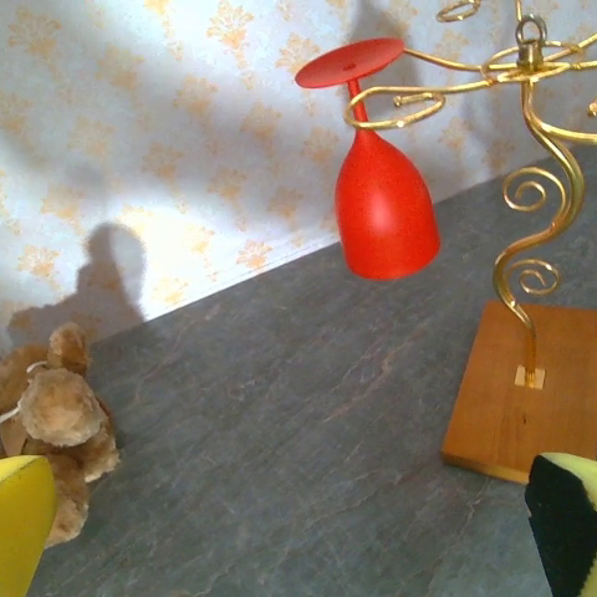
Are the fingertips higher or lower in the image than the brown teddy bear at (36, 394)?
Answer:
lower
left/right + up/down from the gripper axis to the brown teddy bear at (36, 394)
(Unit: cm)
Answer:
left 21.8 cm / down 19.0 cm
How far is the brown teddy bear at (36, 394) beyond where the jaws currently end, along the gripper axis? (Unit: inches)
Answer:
10.9 in
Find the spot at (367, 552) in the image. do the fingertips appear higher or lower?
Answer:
higher
